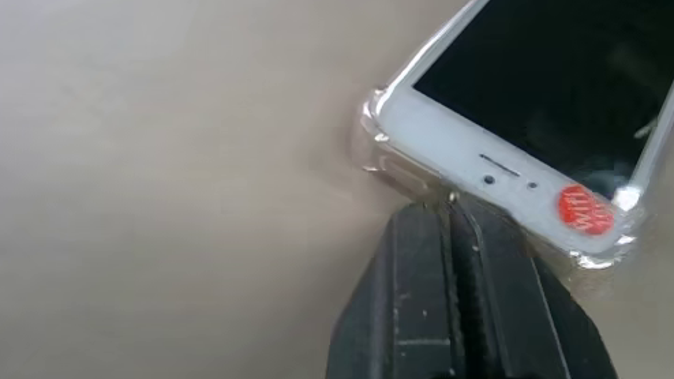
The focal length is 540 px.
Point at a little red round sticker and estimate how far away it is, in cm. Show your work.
Position in the image: (584, 213)
Opposite edges: (561, 193), (605, 232)
Apparent size = sqrt((605 - 561)^2 + (232 - 193)^2) = 59 px
Real size: about 1.2 cm
Distance from the camera = focal length * real size / apparent size = 540 * 1.2 / 59 = 11.0 cm
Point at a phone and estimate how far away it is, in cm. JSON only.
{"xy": [539, 104], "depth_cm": 12.3}
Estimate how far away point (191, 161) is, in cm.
11.0
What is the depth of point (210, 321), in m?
0.089
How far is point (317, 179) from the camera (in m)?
0.115
